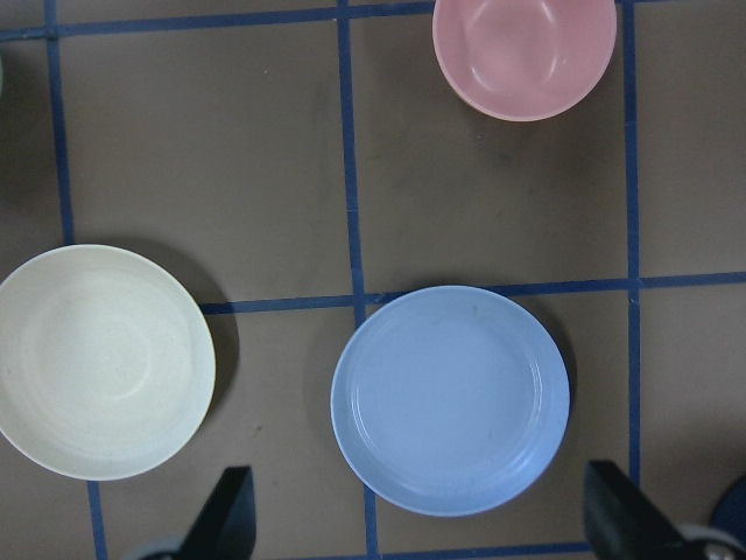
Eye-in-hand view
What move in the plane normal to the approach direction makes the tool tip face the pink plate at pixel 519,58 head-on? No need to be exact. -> The offset is 11 centimeters right and 22 centimeters up.
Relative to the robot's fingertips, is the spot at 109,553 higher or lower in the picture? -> In the picture, the spot at 109,553 appears lower than the robot's fingertips.
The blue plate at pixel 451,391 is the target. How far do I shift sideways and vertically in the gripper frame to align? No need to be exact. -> In the tool frame, pointing the fingers straight at the blue plate at pixel 451,391 calls for a shift of 5 centimeters right and 7 centimeters down.
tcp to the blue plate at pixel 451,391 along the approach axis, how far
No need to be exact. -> 31 centimeters ahead.
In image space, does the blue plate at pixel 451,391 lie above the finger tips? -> Yes.
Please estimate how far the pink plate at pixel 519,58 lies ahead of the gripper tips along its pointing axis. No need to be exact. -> 31 centimeters along the approach axis.
